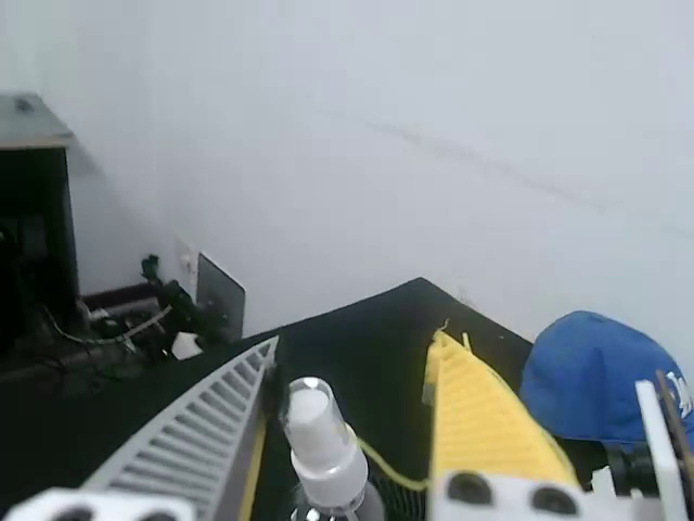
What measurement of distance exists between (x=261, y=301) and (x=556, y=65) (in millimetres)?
960

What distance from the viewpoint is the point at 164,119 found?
1615 mm

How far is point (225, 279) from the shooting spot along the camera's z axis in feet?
5.043

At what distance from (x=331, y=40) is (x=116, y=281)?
145.9cm

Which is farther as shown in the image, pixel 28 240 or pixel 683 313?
pixel 28 240

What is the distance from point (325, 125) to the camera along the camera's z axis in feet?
3.558

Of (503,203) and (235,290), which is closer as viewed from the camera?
(503,203)

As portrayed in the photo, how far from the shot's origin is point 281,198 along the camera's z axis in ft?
4.105

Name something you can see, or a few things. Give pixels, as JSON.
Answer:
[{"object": "wall plate", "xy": [219, 299]}, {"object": "dark cabinet", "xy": [33, 217]}]

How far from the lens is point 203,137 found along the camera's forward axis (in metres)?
1.469

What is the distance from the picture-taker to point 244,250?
1.429 metres

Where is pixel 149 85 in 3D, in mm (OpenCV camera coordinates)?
(-612, -560, 1641)

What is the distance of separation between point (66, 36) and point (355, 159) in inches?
51.54

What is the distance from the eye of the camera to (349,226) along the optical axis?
1.086 meters

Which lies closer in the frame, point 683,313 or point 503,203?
point 683,313

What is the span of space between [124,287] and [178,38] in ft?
3.466

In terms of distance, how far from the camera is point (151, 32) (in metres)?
1.567

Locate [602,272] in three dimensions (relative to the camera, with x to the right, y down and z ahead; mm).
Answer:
(391, 27, 723)
